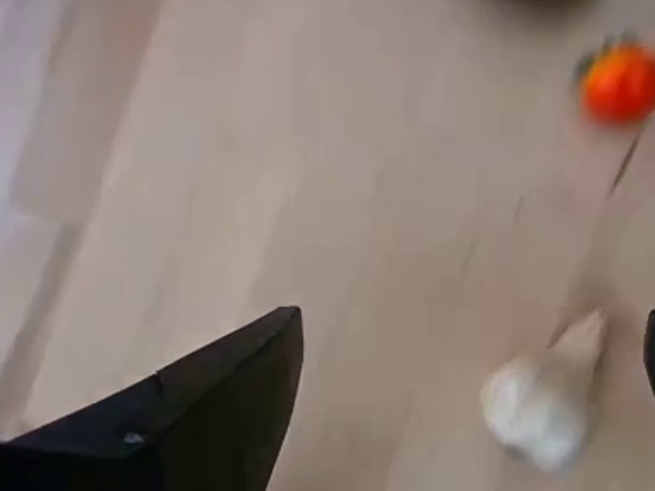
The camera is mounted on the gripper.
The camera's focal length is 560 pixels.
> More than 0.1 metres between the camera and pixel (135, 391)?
No.
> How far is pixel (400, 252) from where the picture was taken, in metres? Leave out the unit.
0.275
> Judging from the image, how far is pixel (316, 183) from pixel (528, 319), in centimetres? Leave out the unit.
12.4
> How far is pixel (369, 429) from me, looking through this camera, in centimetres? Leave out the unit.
28.1
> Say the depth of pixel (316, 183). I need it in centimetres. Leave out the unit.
28.4
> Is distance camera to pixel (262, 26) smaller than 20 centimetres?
No.
